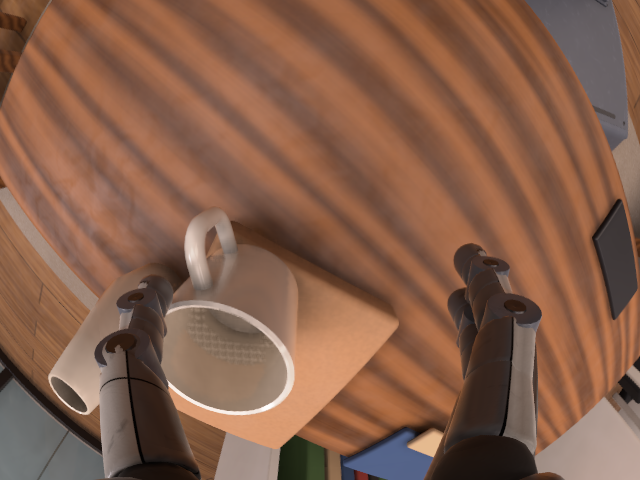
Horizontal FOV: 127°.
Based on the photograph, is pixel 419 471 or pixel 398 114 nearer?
pixel 398 114

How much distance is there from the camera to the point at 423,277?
0.883 feet

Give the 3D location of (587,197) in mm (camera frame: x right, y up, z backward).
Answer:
(324, 51, -241)

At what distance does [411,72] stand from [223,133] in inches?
6.61

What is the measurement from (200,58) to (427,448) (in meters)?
0.55

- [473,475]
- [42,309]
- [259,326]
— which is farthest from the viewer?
[42,309]

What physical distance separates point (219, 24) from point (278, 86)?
0.08 meters

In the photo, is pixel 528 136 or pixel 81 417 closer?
pixel 528 136

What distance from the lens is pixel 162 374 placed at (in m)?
0.08

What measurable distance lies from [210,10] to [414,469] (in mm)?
688

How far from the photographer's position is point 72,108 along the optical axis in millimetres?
205

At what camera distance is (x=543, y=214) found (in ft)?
0.81

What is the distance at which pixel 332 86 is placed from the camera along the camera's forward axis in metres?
0.21

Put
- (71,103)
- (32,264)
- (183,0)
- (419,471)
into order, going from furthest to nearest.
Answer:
1. (32,264)
2. (419,471)
3. (71,103)
4. (183,0)

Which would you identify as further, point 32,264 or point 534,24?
point 32,264

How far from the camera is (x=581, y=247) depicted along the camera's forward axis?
0.26 metres

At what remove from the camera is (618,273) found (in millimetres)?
265

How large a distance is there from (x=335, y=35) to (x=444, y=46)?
3.81 inches

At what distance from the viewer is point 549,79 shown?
201mm

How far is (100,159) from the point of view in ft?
0.74

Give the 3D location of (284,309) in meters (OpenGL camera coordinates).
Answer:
(-0.021, -0.041, -0.167)

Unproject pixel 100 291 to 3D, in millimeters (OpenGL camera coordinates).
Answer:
(-264, -62, -274)

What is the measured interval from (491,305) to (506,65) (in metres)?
0.26
